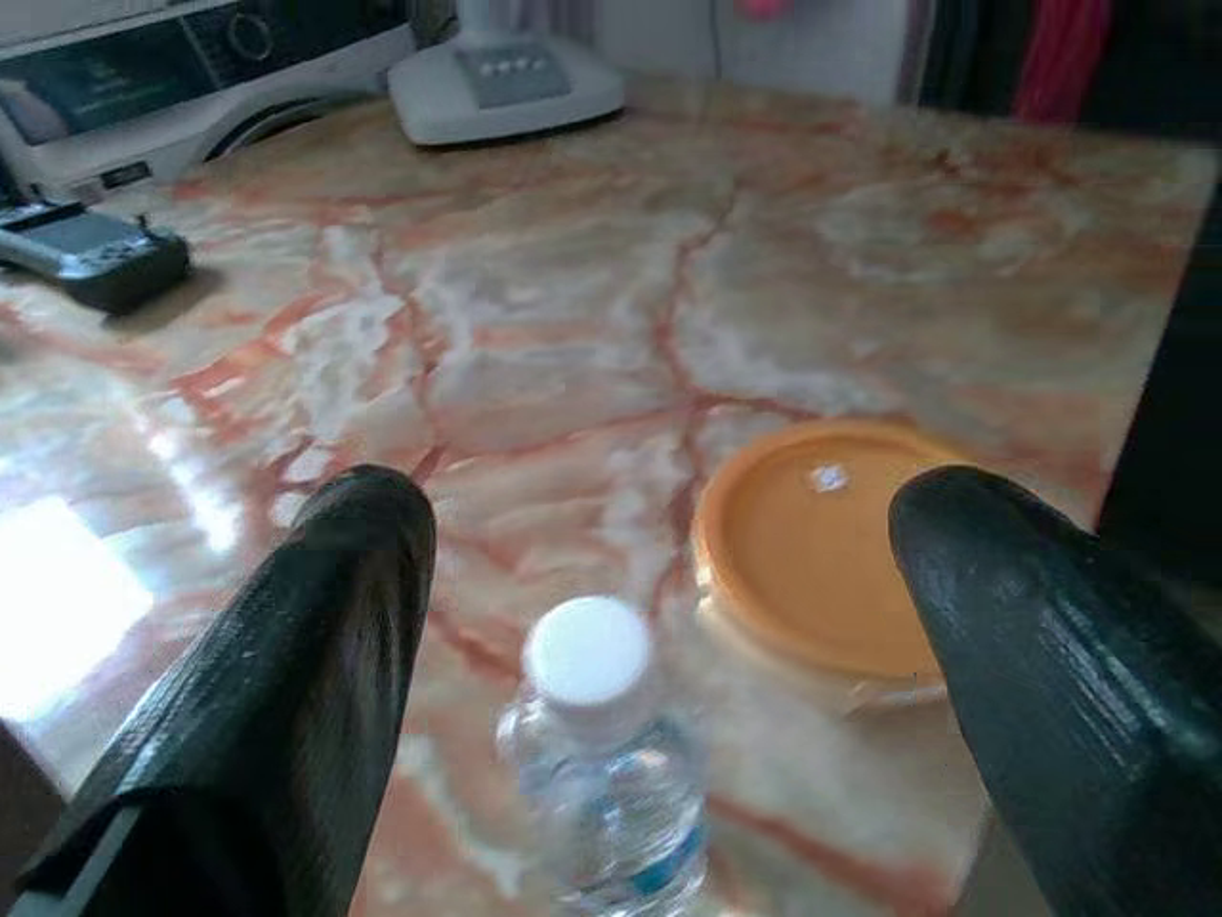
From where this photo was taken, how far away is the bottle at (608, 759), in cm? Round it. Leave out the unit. 18
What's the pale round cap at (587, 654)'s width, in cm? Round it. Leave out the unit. 3
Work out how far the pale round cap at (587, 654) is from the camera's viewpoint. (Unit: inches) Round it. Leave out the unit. 7
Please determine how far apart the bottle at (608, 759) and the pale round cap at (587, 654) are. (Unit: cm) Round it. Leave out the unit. 3
